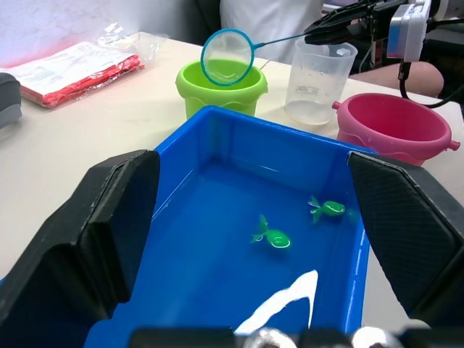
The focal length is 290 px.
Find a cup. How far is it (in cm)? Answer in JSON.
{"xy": [321, 68], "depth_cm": 35.3}
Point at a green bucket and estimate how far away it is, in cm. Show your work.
Location: (239, 97)
Opposite edges: (178, 90), (267, 86)
Span in the image = √((267 − 178)² + (90 − 86)²) = 89 px
True span ≈ 10.1 cm
Distance = focal length × true span / span in the image = 290 × 10.1 / 89 = 32.9 cm
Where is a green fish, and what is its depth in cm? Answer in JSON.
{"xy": [278, 239], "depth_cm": 24.7}
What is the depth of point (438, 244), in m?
0.057
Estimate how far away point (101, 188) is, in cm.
6.4
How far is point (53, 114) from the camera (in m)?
0.435
